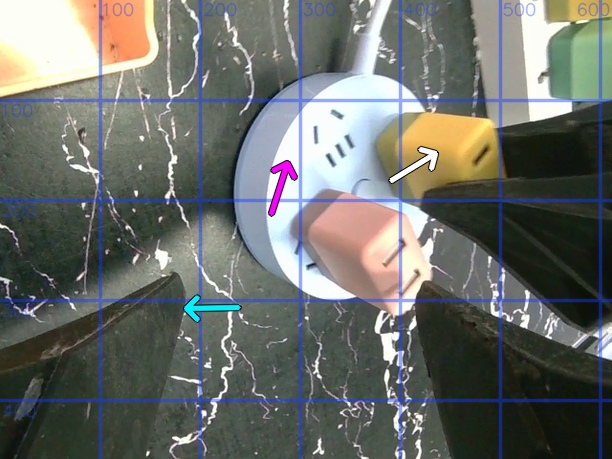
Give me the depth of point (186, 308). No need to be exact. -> 19 cm, roughly.
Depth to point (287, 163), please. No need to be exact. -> It's roughly 17 cm from the lens.
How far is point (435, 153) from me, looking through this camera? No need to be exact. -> Around 16 cm.
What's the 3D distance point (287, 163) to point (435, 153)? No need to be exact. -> It comes to 6 cm.
